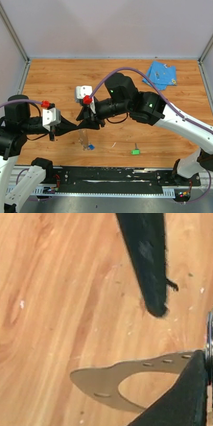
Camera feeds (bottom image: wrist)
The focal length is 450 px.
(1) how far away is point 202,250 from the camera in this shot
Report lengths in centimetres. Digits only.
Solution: 53.8
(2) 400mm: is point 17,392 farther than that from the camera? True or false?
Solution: True
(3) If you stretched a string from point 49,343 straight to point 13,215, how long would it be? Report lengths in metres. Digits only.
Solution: 0.209
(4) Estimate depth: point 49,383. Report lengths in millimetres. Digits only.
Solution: 522
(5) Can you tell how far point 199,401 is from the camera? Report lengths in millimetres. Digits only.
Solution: 100
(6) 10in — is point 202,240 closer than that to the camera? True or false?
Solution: False
